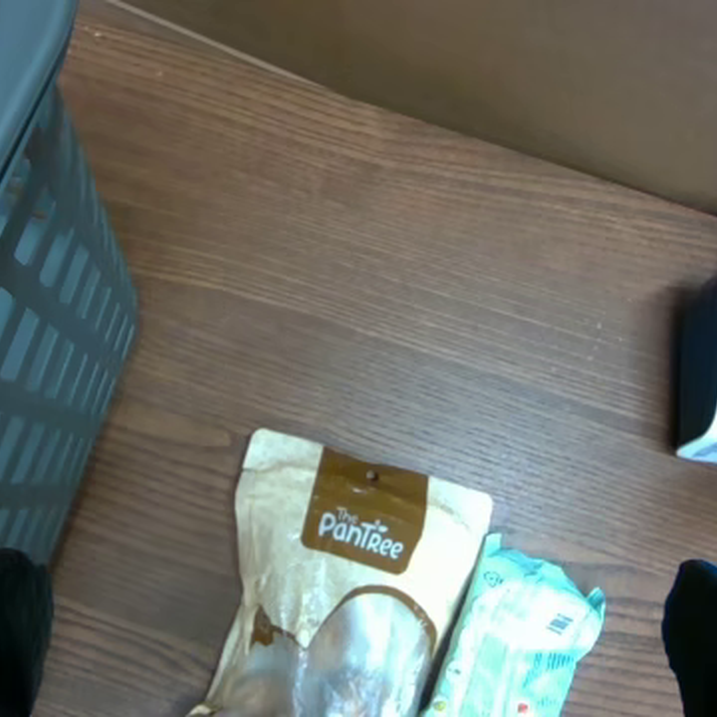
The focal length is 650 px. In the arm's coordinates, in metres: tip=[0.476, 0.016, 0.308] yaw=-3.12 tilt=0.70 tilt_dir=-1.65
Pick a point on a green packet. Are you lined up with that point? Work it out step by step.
Green packet: pixel (530, 624)
Spot straight below the gripper: (307, 538)
Offset right in the picture ≈ 0.131 m
Offset up in the picture ≈ -0.048 m
Picture right, in the arm's axes = (cos(yaw), sin(yaw)) = (cos(-3.12), sin(-3.12)) = (-1.000, -0.022)
Picture up, in the arm's axes = (-sin(yaw), cos(yaw)) = (0.022, -1.000)
Move = offset right × picture right + offset up × picture up = 0.131 × (-1.000, -0.022) + (-0.048) × (0.022, -1.000) = (-0.132, 0.045) m
New position = tip + move = (0.476, 0.016) + (-0.132, 0.045) = (0.344, 0.061) m
Distance to move = √((-0.132)² + 0.045²) = 0.139 m
Lined up (within 0.02 m)? 0.139 ≥ 0.02, so no
